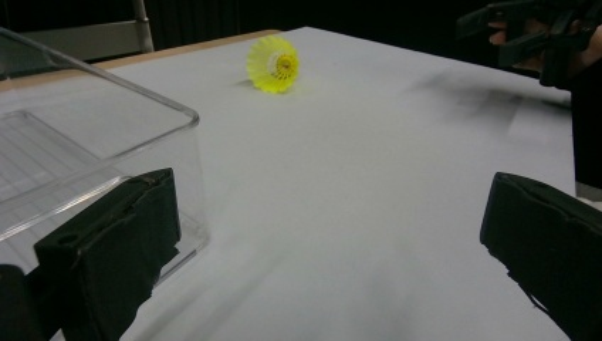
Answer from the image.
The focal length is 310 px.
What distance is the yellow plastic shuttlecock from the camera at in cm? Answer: 36.5
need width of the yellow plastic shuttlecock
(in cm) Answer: 6.1
